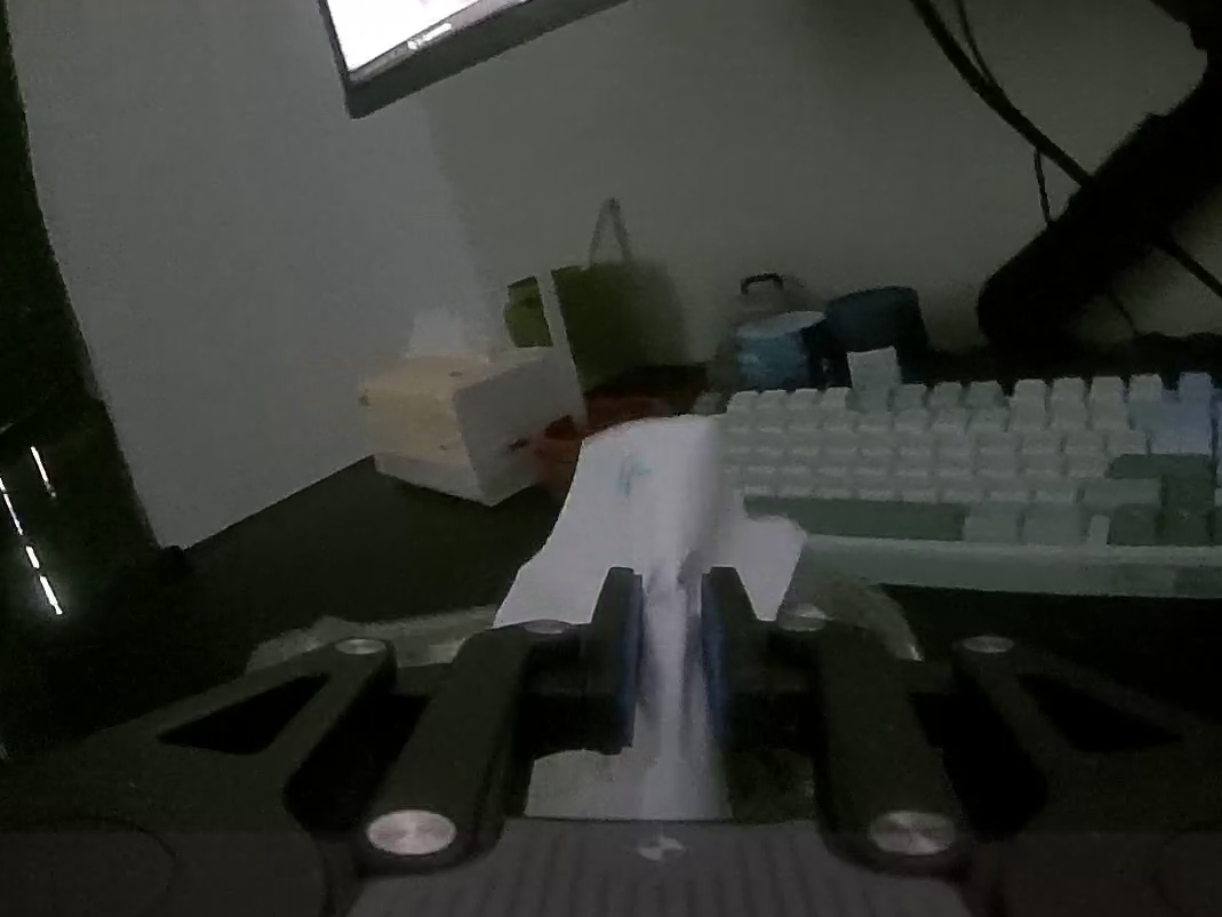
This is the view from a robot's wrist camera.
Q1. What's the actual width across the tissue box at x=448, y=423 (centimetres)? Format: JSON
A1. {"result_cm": 8.7}

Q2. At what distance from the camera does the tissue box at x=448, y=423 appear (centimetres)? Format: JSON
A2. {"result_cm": 49.8}

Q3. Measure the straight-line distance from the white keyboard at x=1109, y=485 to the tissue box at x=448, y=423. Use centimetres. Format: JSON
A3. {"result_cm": 36.2}

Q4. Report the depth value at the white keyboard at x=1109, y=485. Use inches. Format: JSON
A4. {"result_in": 11.3}

